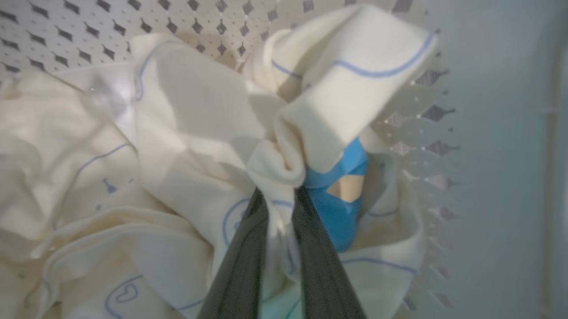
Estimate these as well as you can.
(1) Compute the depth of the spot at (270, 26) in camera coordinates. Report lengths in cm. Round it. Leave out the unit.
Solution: 17
